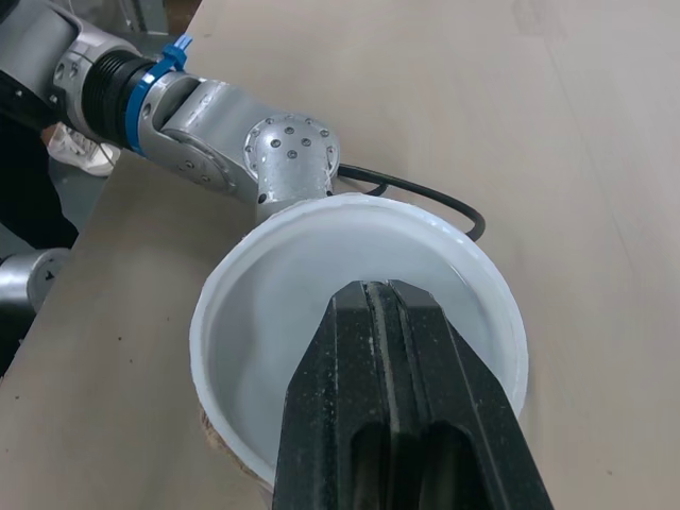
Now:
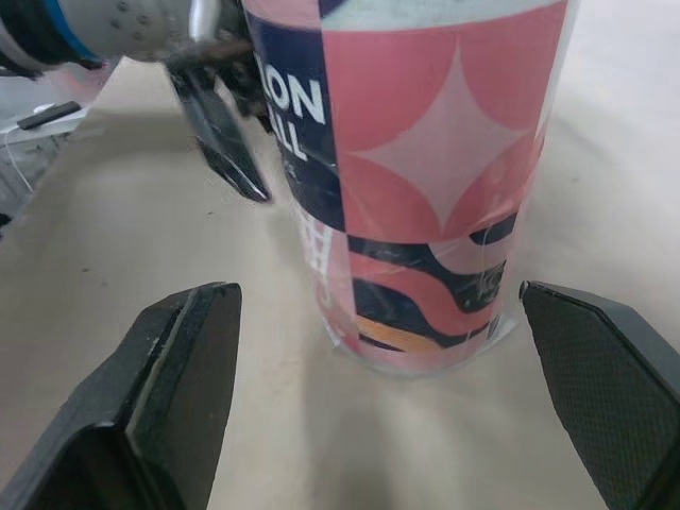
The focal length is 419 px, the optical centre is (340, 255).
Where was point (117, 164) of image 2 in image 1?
[166, 221]
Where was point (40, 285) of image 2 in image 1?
[95, 358]
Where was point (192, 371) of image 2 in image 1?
on the gripper
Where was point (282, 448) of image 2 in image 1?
out of view
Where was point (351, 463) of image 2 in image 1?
out of view
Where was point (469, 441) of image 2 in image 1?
out of view
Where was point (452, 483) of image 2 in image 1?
out of view
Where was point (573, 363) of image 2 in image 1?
on the gripper
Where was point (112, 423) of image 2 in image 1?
on the gripper
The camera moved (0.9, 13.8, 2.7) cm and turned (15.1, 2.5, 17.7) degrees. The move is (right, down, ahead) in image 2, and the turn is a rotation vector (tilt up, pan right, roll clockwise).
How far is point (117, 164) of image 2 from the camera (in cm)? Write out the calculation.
In image 1: (166, 221)
Lens distortion: small
Without the rotation = (166, 221) rotated by (-15.1, -2.5, -17.7) degrees = (154, 392)
Shift in y = 392 - 164 = 228 px
Pixels from centre = 392 - 255 = 137 px
Depth = (focal length * move down - pixels from centre * move ahead) / shift = (419 * 13.8 - 137 * 2.7) / 228 = (5782.2 - 369.9) / 228 = 5412.3 / 228 = 23.7 cm
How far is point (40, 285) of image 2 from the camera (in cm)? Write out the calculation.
In image 1: (95, 358)
Lens distortion: small
Without the rotation = (95, 358) rotated by (-15.1, -2.5, -17.7) degrees = (103, 579)
Shift in y = 579 - 285 = 294 px
Pixels from centre = 579 - 255 = 324 px
Depth = (focal length * move down - pixels from centre * move ahead) / shift = (419 * 13.8 - 324 * 2.7) / 294 = (5782.2 - 874.8) / 294 = 4907.4 / 294 = 16.7 cm
